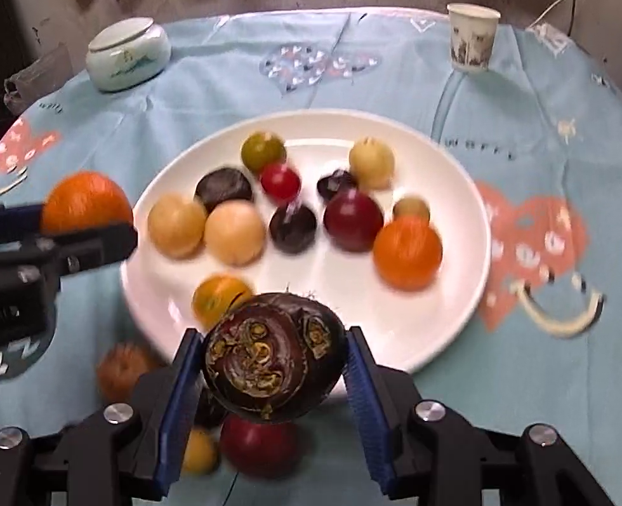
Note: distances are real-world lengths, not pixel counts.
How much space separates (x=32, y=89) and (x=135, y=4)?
0.496 m

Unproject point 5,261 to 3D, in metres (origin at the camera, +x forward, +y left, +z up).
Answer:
(0.091, 0.092, -0.003)

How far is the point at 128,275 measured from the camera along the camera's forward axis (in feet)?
0.782

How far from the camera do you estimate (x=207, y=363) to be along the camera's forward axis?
108 millimetres

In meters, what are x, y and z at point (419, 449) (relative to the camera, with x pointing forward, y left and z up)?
(0.074, -0.024, -0.042)

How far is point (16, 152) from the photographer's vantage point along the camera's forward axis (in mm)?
420

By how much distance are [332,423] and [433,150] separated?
0.708 ft

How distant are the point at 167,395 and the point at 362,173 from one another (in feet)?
0.786

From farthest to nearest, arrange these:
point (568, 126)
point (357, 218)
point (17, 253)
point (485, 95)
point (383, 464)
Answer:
1. point (485, 95)
2. point (568, 126)
3. point (357, 218)
4. point (17, 253)
5. point (383, 464)

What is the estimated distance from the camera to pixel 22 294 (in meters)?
0.084

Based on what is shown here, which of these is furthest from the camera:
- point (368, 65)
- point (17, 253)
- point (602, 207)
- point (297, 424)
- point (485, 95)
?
point (368, 65)

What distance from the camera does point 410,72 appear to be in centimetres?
44.9

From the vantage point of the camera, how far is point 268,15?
2.050ft

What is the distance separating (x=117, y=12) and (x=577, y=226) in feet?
4.851

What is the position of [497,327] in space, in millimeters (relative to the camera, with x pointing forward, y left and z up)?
(232, -123, -49)

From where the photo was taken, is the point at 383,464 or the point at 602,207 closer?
the point at 383,464

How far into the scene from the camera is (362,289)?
0.253m

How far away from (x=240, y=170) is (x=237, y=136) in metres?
0.048

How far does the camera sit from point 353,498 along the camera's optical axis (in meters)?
0.177

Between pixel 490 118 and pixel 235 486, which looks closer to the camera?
pixel 235 486

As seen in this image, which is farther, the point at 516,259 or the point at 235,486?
the point at 516,259

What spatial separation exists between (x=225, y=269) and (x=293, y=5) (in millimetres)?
1073

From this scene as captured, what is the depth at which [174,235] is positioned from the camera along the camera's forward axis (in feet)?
0.851
